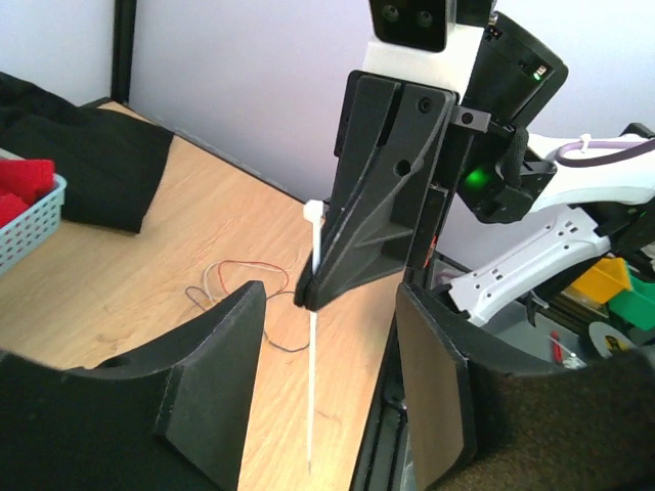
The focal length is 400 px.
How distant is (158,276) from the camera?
0.579 meters

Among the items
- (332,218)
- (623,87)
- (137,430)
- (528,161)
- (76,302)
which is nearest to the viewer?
(137,430)

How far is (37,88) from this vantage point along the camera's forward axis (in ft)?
2.217

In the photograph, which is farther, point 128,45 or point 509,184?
point 128,45

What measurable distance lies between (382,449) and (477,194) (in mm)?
376

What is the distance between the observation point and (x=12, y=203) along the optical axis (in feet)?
1.528

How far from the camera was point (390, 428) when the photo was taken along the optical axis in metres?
0.551

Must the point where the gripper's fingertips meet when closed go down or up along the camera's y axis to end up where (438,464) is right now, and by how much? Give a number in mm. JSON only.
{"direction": "down", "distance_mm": 28}

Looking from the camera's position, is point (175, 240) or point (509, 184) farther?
point (175, 240)

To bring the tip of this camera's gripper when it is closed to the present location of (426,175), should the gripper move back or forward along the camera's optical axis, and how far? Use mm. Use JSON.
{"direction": "forward", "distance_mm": 57}

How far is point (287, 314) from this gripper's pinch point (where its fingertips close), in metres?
0.483

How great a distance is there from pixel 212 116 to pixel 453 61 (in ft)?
2.490

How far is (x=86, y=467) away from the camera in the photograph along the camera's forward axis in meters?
0.046

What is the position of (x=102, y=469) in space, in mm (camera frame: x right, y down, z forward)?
(-28, 28, 49)

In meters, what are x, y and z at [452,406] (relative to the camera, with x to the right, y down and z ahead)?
(0.022, 0.029, 0.071)

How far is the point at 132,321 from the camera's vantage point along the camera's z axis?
0.518 metres

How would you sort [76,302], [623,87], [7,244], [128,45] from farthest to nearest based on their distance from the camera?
[128,45] > [623,87] > [76,302] > [7,244]

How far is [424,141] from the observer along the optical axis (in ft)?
0.629

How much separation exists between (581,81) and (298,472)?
2.289ft

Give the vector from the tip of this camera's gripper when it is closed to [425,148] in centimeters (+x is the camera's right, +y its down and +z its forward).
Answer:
(5.3, -6.5, 4.3)

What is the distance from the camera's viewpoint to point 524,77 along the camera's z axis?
247mm

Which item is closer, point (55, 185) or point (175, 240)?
point (55, 185)

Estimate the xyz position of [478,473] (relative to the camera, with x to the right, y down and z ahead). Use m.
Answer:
(0.026, 0.039, 0.068)

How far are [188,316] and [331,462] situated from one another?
0.267 meters

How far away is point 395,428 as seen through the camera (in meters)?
0.555

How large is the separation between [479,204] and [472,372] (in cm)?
27.4

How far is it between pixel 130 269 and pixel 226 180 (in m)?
0.287
